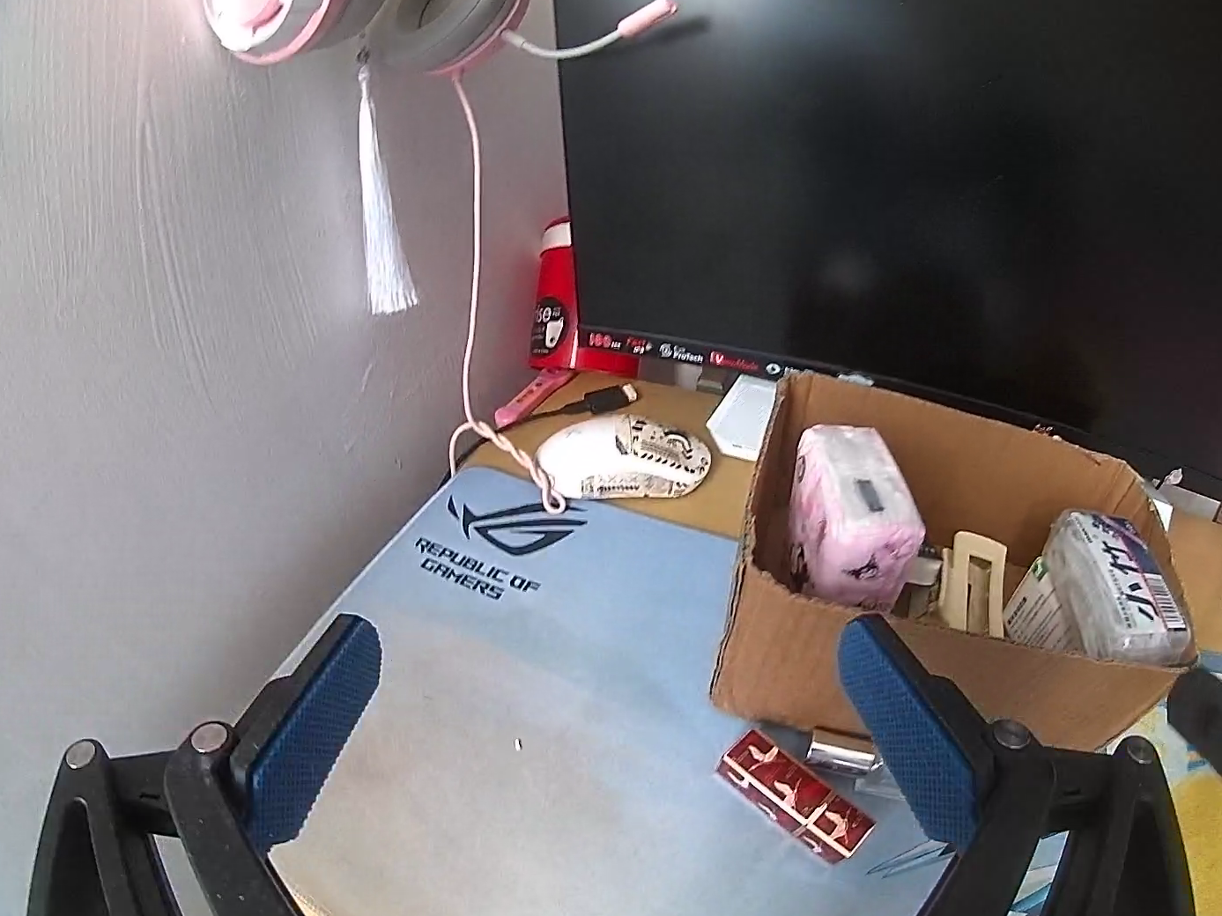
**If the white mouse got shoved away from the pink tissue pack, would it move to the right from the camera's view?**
no

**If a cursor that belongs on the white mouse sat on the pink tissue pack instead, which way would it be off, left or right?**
right

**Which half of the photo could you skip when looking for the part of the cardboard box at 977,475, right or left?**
left

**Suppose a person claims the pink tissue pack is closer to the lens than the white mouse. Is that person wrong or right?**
right

